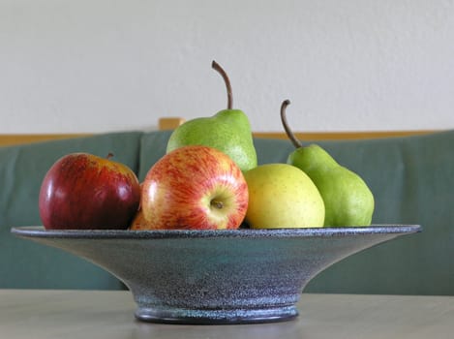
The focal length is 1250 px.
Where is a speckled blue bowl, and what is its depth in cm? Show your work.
Position in the image: (215, 266)
Edges: (12, 231), (418, 229)
Size in pixels = √((418 − 12)² + (231 − 229)²) = 406 px
True size ≈ 30.0 cm
Distance = focal length × true size ÷ size in pixels = 1250 × 30.0 ÷ 406 = 92.4 cm
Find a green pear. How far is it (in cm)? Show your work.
Position in the image: (332, 183)
Edges: (281, 107), (367, 225)
Size in pixels = √((367 − 281)² + (225 − 107)²) = 146 px
True size ≈ 11.8 cm
Distance = focal length × true size ÷ size in pixels = 1250 × 11.8 ÷ 146 = 101.0 cm
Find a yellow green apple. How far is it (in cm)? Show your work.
Position in the image: (283, 198)
Edges: (246, 181), (323, 213)
Size in pixels = √((323 − 246)² + (213 − 181)²) = 83 px
True size ≈ 6.3 cm
Distance = focal length × true size ÷ size in pixels = 1250 × 6.3 ÷ 83 = 94.9 cm
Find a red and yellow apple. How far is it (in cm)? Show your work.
Position in the image: (194, 192)
Edges: (140, 200), (246, 184)
Size in pixels = √((246 − 140)² + (200 − 184)²) = 107 px
True size ≈ 7.7 cm
Distance = focal length × true size ÷ size in pixels = 1250 × 7.7 ÷ 107 = 90.0 cm
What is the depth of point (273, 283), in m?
0.947
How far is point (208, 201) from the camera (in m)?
0.911
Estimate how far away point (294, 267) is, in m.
0.944
